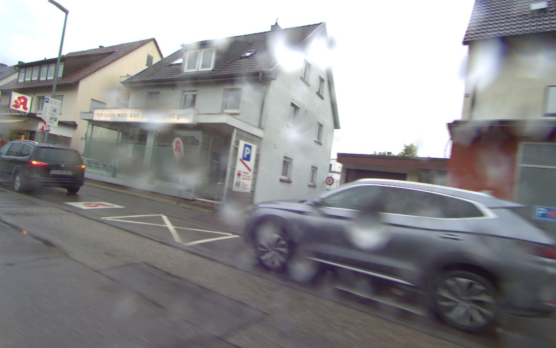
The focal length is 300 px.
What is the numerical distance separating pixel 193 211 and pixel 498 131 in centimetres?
911

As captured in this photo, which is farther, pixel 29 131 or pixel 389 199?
pixel 29 131

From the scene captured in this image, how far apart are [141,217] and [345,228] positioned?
6.04m

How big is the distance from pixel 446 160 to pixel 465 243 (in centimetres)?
624

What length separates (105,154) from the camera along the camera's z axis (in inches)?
606

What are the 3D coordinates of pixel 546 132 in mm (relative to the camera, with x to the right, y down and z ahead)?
(6012, -900, 6672)

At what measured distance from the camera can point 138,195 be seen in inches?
501

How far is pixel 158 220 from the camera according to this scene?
318 inches

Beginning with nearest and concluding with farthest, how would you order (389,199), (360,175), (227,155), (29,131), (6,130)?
1. (389,199)
2. (360,175)
3. (227,155)
4. (29,131)
5. (6,130)

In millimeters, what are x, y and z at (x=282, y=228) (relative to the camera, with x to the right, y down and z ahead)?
(65, 869, 4917)

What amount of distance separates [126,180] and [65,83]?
1168cm

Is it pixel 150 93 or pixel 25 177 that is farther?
pixel 150 93

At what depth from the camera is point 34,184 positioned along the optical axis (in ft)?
32.5

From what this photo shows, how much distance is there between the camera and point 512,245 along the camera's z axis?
334 centimetres

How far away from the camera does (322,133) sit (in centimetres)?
1953

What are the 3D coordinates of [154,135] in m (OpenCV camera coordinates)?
(-5.69, -1.70, 13.85)

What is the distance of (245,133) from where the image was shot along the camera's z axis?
12.4 metres

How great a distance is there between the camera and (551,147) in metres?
6.71

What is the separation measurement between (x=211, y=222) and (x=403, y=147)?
13.3 meters

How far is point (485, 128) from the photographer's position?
7088 mm

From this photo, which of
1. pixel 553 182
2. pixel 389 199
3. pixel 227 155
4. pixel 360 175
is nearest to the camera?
pixel 389 199

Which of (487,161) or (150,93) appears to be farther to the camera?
(150,93)

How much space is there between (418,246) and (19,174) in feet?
39.9
